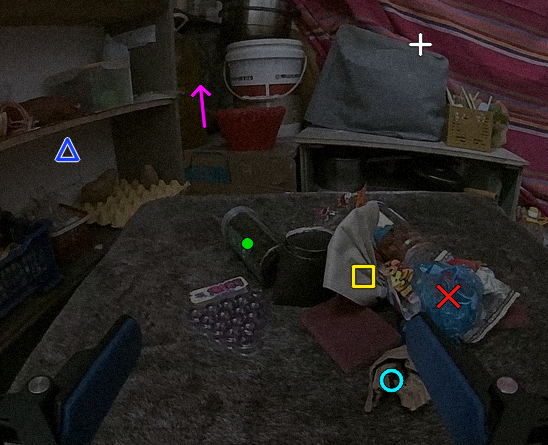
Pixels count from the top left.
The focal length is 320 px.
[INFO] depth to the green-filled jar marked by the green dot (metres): 0.395
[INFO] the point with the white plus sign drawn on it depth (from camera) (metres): 1.051
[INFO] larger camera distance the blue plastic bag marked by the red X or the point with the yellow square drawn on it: point with the yellow square drawn on it
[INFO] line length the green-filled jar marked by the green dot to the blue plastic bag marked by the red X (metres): 0.249
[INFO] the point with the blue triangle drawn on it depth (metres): 0.773
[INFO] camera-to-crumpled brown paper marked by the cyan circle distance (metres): 0.218
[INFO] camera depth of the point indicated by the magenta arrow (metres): 1.065
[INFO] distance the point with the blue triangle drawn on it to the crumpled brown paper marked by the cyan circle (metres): 0.943
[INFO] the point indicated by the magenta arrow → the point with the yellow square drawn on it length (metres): 0.993
